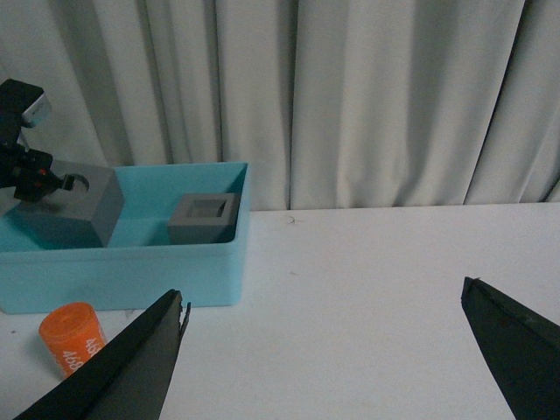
Measured at the fingertips, my distance to the square hollow at 205,218 is 38.1 centimeters.
Measured against the claw, the box at 45,276 lies left.
Along the gripper's pointing direction, the box at 45,276 lies ahead of the fingertips by 23.6 centimeters.
